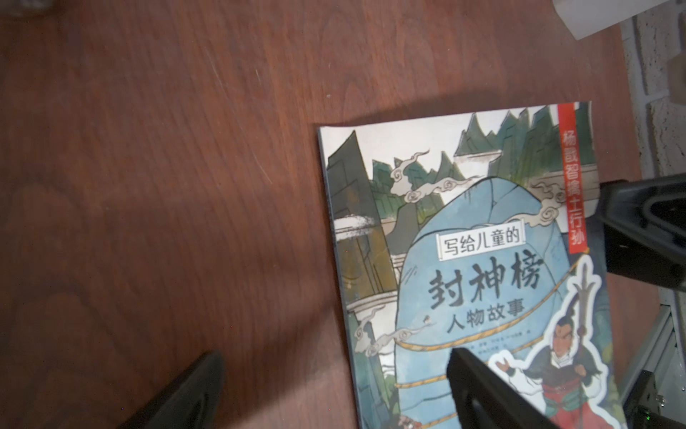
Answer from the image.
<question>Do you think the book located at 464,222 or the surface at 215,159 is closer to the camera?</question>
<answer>The surface at 215,159</answer>
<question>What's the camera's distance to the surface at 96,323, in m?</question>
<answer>Around 0.082 m</answer>
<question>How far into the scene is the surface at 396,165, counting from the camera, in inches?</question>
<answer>Around 5.4 in</answer>
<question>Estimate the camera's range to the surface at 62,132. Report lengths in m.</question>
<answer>Around 0.081 m</answer>
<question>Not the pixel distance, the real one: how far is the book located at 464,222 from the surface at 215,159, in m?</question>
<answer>Around 0.140 m</answer>
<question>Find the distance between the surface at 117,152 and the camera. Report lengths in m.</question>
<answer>Around 0.087 m</answer>
